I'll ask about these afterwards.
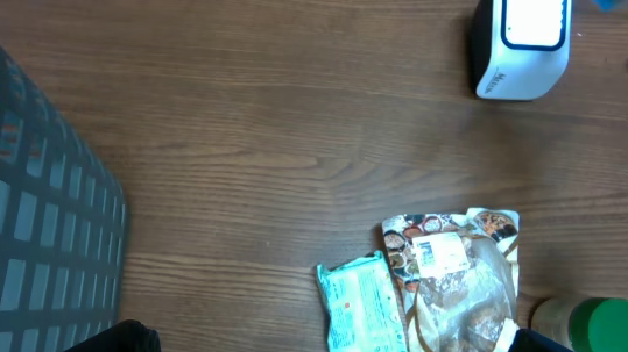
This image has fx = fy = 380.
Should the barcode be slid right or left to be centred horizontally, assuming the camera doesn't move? Left.
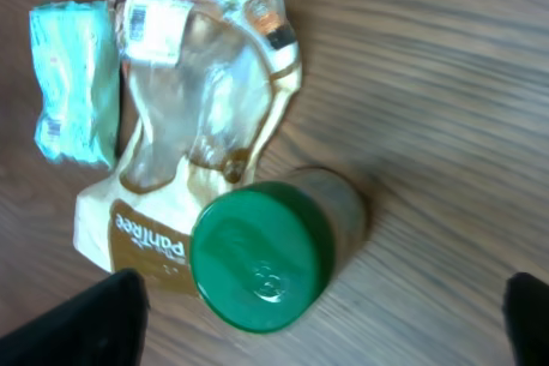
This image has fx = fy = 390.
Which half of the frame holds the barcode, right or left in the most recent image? Left.
